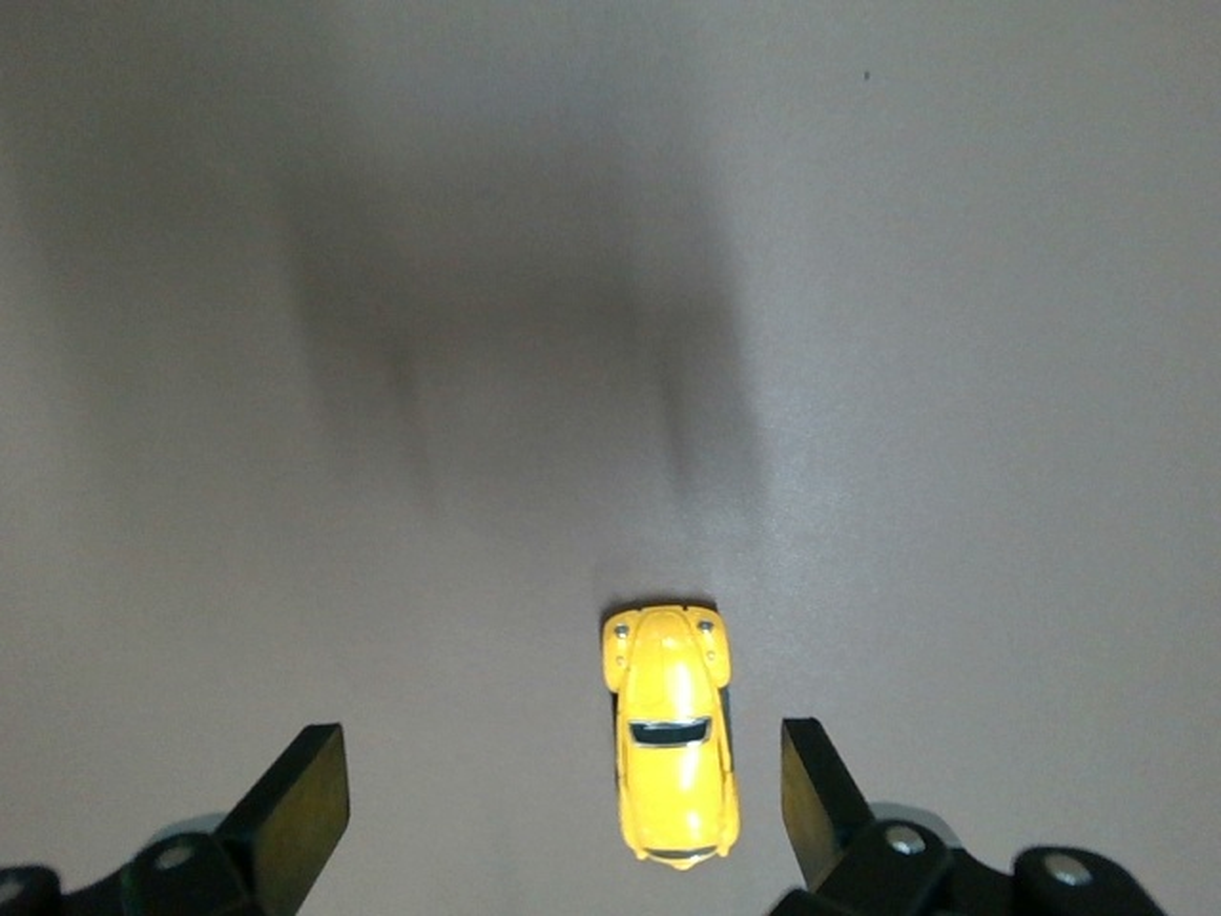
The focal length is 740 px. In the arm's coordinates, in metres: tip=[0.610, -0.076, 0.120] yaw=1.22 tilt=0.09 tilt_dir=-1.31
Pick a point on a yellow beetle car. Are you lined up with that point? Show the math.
Yellow beetle car: at (662, 649)
Going straight down, the gripper lands at: (607, 563)
Offset right in the image ≈ 0.021 m
Offset up in the image ≈ -0.017 m
Image right, in the arm's axes = (cos(yaw), sin(yaw)) = (cos(1.22), sin(1.22)) = (0.344, 0.939)
Image up, in the arm's axes = (-sin(yaw), cos(yaw)) = (-0.939, 0.344)
Move = offset right * image right + offset up * image up = 0.021 * (0.344, 0.939) + (-0.017) * (-0.939, 0.344) = (0.023, 0.014) m
Target = tip + move = (0.610, -0.076) + (0.023, 0.014) = (0.633, -0.062) m
Length of the move = sqrt(0.023^2 + 0.014^2) = 0.027 m
Lined up (within 0.02 m)? 0.027 >= 0.02, so no
